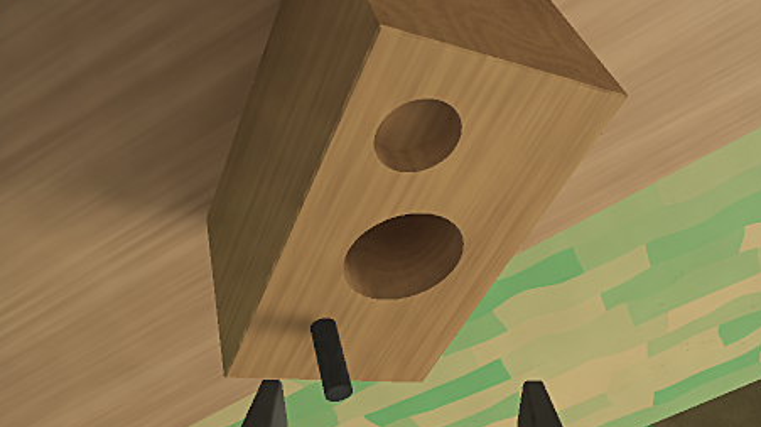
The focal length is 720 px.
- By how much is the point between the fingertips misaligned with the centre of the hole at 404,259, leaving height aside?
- Approx. 1.4 centimeters.
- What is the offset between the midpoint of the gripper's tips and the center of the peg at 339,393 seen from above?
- Approx. 2.8 centimeters.
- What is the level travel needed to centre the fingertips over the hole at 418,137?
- Approx. 3.0 centimeters.
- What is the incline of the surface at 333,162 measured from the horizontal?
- Approx. 1°.
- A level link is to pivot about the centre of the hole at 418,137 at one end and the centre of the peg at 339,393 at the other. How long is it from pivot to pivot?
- Approx. 5.8 centimeters.
